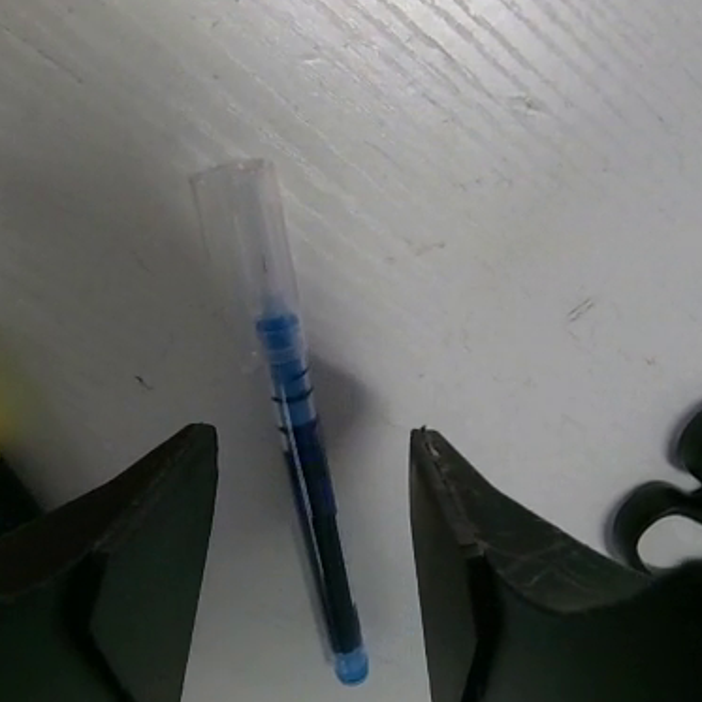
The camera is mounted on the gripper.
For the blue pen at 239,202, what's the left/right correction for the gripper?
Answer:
Left: 0.014 m.
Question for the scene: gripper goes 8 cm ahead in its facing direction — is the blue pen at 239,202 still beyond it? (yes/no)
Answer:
No.
